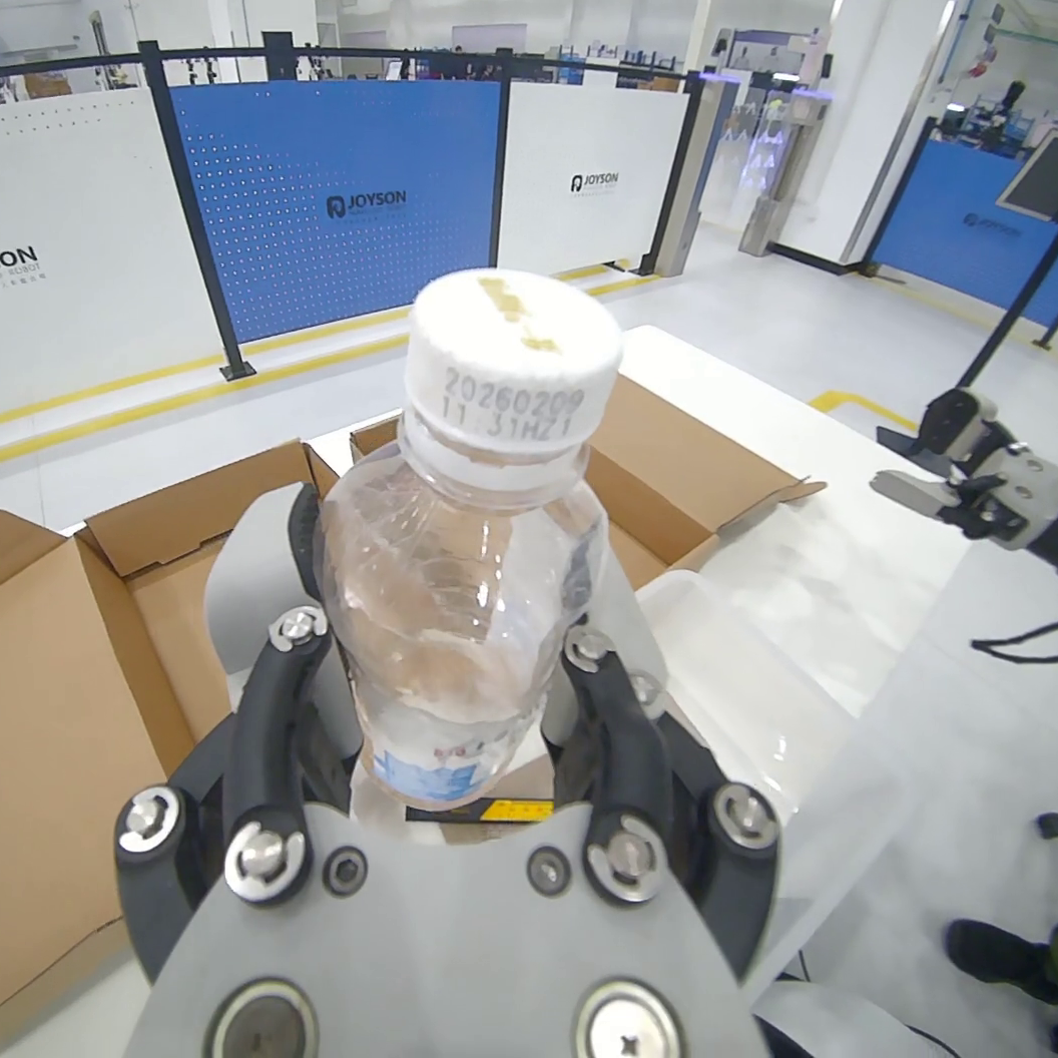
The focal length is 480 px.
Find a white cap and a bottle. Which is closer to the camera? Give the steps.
White cap: pixel (513, 358), depth ≈ 6.7 cm
Bottle: pixel (464, 538), depth ≈ 9.0 cm
Comparison: 6.7 < 9.0
Closer: white cap
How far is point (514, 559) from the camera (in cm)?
9.2
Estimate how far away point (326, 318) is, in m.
2.38
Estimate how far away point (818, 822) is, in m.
0.32
